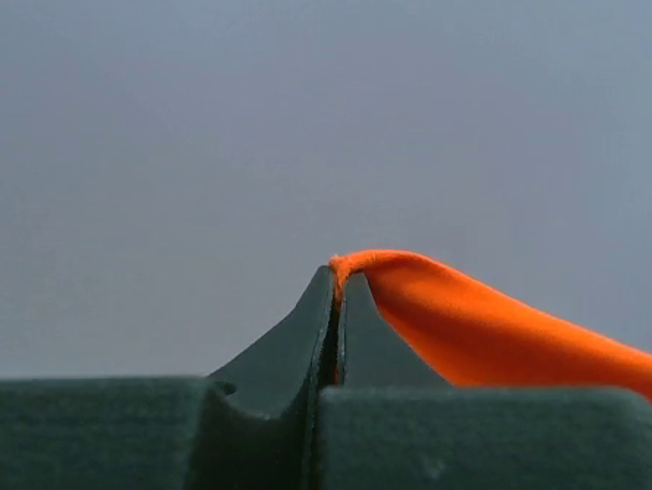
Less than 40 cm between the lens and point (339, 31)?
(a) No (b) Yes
a

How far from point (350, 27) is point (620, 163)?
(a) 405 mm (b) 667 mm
a

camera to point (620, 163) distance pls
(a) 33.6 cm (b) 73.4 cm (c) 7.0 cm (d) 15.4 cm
b

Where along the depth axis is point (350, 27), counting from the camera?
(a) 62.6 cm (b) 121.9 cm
a

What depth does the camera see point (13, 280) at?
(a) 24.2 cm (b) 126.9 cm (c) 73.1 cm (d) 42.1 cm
c

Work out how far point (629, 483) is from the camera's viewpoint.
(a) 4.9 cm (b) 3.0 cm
b

